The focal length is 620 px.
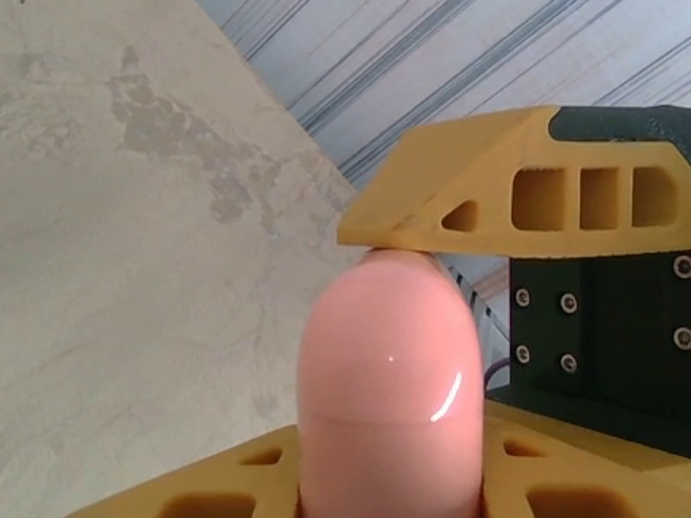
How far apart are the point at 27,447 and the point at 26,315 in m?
0.070

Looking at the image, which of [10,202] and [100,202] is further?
[100,202]

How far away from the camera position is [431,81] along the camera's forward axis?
685 mm

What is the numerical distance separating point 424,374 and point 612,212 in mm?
61

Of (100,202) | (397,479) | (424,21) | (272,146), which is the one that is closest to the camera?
(397,479)

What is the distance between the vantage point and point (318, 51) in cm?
70.4

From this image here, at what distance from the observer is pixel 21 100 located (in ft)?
1.344

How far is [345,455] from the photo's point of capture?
63 millimetres

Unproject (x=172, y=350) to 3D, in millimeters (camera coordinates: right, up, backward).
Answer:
(-108, -57, -400)

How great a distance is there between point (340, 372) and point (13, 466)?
0.295 meters

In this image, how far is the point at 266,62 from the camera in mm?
727

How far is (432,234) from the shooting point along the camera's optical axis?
0.308ft

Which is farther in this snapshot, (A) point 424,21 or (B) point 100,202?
(A) point 424,21

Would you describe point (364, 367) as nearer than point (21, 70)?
Yes

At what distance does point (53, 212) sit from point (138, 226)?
59 mm

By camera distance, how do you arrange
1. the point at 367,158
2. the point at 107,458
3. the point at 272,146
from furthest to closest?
the point at 367,158 > the point at 272,146 > the point at 107,458

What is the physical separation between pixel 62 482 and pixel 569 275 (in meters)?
0.269

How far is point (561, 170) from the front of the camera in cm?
10.1

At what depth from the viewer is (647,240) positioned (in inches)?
4.20

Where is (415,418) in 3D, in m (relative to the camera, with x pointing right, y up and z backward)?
(0.007, -0.016, -0.061)

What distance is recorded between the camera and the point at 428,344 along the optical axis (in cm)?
6.3

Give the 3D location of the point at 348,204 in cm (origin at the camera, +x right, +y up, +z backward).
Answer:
(0.4, 5.9, -66.5)

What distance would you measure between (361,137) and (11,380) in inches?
19.83
